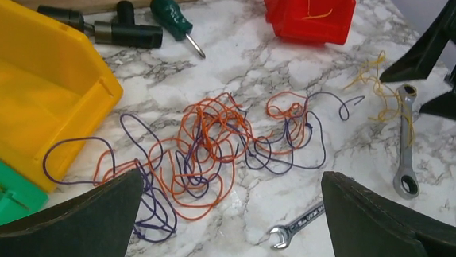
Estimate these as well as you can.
If the yellow bin near 55,89 swapped spots with whatever lies at the centre of the frame, would the yellow bin near 55,89 head right or left?
Answer: right
If grasping right here misses the open-end wrench near 286,232, was the gripper too far to the right or left in the camera view?
Answer: left
